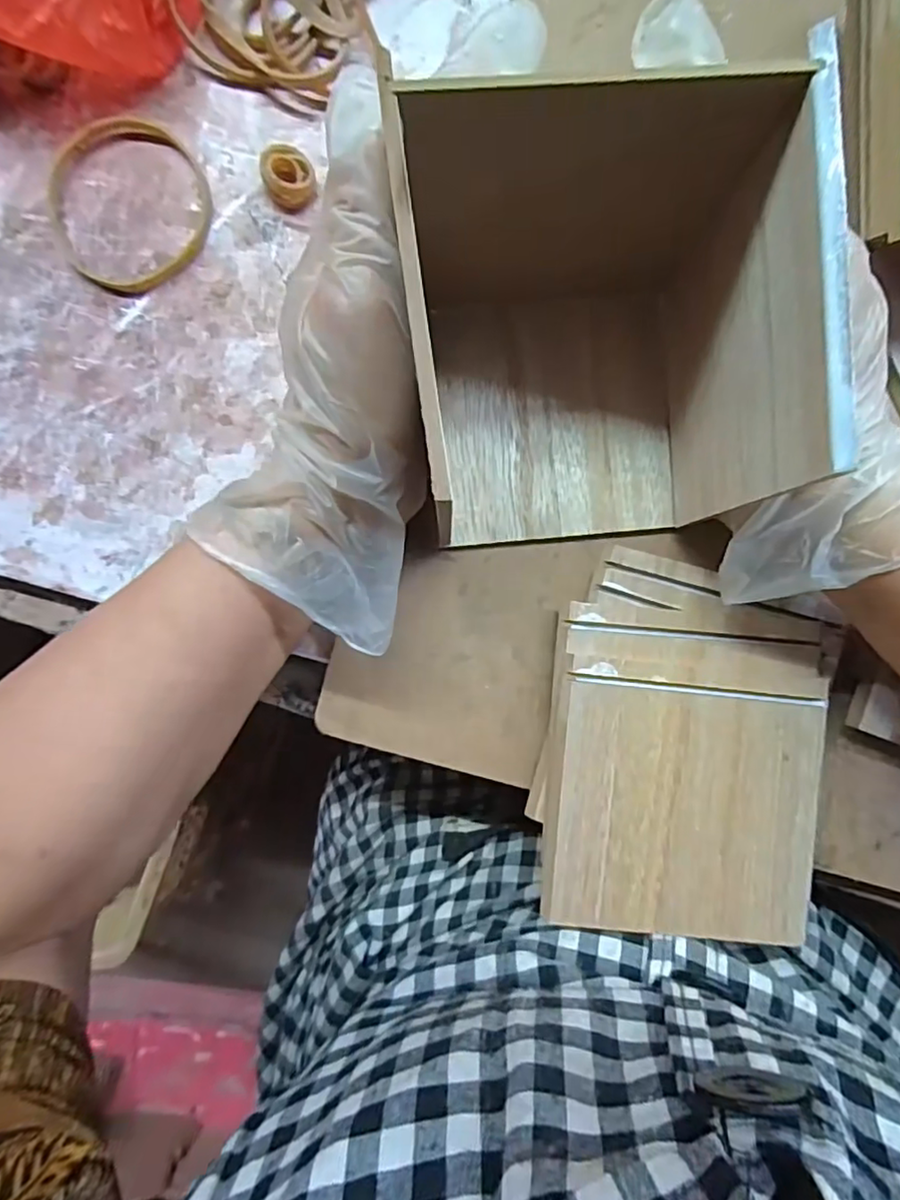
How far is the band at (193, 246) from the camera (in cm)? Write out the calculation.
Edge pixels: (129, 116), (129, 297)
True size ≈ 7.5 cm
Size in the image = 297 - 116 = 181 px
Focal length ≈ 590 px
Distance from the camera = focal length * true size / size in the image = 590 * 7.5 / 181 = 24.4 cm
